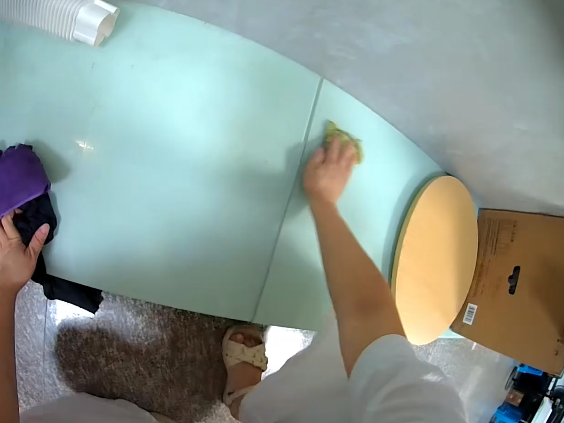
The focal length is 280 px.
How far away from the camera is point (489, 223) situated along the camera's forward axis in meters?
0.790

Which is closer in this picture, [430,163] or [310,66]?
[310,66]

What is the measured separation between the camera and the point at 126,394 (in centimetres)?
44.0

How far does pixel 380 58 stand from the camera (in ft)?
1.355

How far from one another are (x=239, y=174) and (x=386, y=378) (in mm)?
369

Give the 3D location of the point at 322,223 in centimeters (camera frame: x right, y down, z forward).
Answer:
(6.2, 1.8, 43.5)

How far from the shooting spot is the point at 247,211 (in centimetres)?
47.0

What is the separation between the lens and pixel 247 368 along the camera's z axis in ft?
1.642

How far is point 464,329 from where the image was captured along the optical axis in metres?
0.746

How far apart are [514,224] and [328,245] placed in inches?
31.02

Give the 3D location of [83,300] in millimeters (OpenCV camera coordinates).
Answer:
(-353, 153, 394)

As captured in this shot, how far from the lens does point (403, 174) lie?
2.082 feet

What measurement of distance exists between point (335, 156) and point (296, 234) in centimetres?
15.9

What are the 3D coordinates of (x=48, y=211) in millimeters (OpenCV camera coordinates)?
(-337, -10, 307)

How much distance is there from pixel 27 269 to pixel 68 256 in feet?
0.303

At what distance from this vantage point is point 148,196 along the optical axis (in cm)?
40.4

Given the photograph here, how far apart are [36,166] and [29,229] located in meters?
0.092

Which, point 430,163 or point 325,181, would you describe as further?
point 430,163

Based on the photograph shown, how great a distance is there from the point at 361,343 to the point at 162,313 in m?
0.381

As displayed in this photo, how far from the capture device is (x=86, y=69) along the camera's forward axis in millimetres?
333
